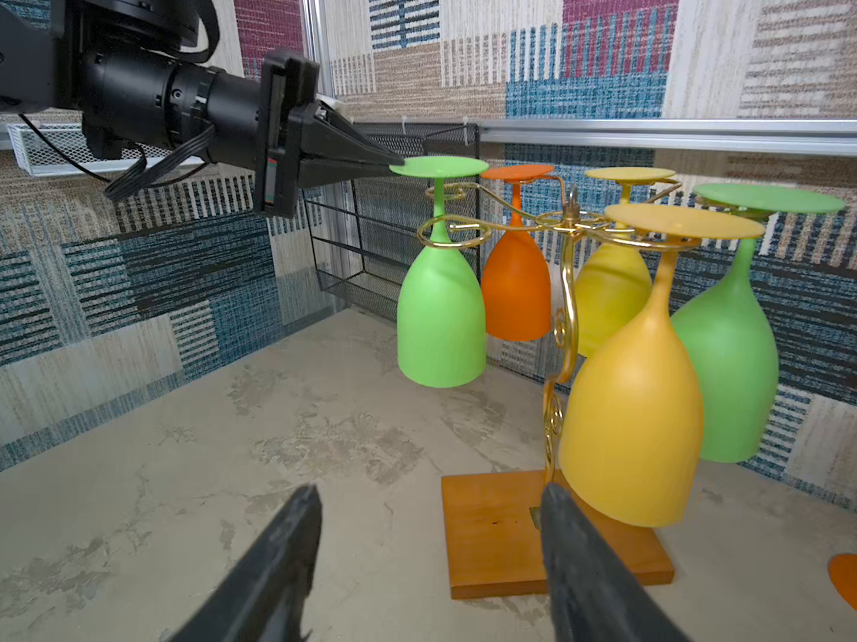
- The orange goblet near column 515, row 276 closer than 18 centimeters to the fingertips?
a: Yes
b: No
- b
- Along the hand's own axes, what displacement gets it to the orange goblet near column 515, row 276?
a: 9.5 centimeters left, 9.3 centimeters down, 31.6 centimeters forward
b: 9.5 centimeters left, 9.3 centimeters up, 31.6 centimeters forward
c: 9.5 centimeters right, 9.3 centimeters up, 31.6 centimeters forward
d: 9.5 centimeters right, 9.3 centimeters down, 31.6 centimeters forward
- d
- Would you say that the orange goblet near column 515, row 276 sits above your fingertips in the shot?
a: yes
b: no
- a
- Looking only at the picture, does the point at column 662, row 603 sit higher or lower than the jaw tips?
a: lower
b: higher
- a
